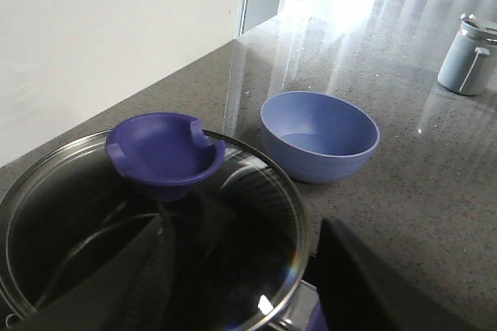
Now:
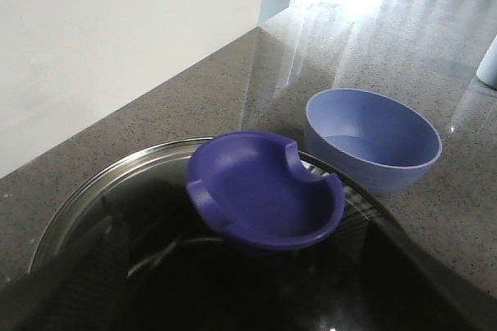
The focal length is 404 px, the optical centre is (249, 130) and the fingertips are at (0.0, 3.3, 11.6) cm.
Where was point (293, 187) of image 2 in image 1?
[193, 152]
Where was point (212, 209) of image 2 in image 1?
[122, 160]
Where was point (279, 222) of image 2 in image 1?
[174, 171]
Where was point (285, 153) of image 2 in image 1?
[190, 128]
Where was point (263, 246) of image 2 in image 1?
[154, 183]
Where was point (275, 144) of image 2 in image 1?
[182, 121]
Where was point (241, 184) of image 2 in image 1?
[153, 148]
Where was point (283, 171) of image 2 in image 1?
[187, 141]
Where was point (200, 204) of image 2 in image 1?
[115, 157]
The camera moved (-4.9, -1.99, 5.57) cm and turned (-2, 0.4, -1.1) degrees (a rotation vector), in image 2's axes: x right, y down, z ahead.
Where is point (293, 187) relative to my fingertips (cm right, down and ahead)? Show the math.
In image 1: (193, 152)
Lens distortion: small
With the camera's turn undone = (193, 152) rotated by (2, -0.4, 1.1) degrees = (190, 137)
Shift in x = 190 − 293 = -103 px
Pixels from centre = 190 − 249 = -59 px
Depth = (focal length × move right − pixels from centre × move ahead) / shift = (404 × (-4.9) − (-59) × 5.57) / (-103) = (-1979.6 − (-328.63)) / (-103) = -1650.97 / (-103) = 16.0 cm
Right of the camera = (x − centre x) × depth / focal length = (293 − 249) × 16.0 / 404 = 1.7 cm
Down from the camera = (y − centre y) × depth / focal length = (187 − 130) × 16.0 / 404 = 2.3 cm
Offset = (right, down, depth) − fingertips = (1.7, 2.3, 16.0) − (0.0, 3.3, 11.6) = (1.7, -1.0, 4.4) cm
Between the fingers? no
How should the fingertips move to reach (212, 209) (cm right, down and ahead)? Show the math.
In image 1: (122, 160)
Lens distortion: small
With the camera's turn undone = (122, 160) rotated by (2, -0.4, 1.1) degrees = (119, 143)
Shift in x = 119 − 212 = -93 px
Pixels from centre = 119 − 249 = -130 px
Depth = (focal length × move right − pixels from centre × move ahead) / shift = (404 × (-4.9) − (-130) × 5.57) / (-93) = (-1979.6 − (-724.1)) / (-93) = -1255.5 / (-93) = 13.5 cm
Right of the camera = (x − centre x) × depth / focal length = (212 − 249) × 13.5 / 404 = -1.2 cm
Down from the camera = (y − centre y) × depth / focal length = (209 − 130) × 13.5 / 404 = 2.6 cm
Offset = (right, down, depth) − fingertips = (-1.2, 2.6, 13.5) − (0.0, 3.3, 11.6) = (-1.2, -0.7, 1.9) cm
Between the fingers? no
